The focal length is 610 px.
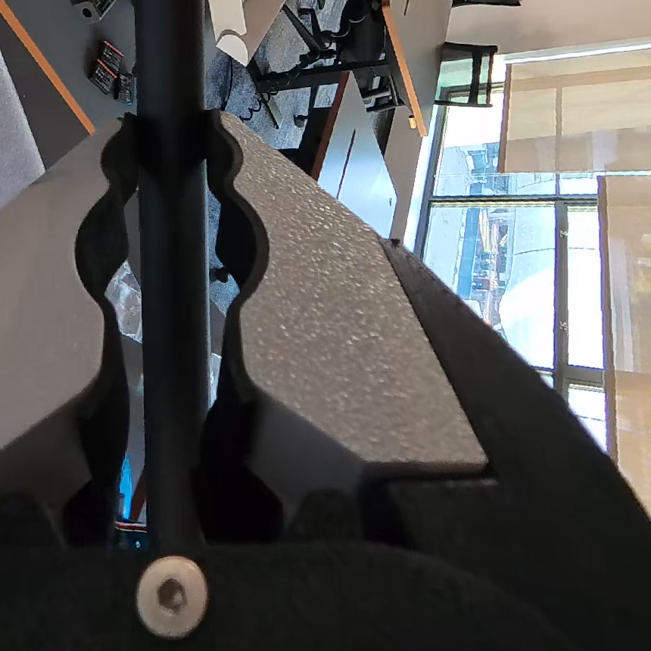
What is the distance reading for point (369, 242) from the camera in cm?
9.8

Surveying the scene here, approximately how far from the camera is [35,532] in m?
0.059

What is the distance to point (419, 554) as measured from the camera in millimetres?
67

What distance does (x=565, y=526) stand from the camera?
7.2cm

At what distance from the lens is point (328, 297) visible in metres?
0.089

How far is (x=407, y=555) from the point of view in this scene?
2.47 inches

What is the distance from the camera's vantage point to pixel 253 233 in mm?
96

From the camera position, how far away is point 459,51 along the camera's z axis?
10.430ft

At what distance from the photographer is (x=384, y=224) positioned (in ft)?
8.689
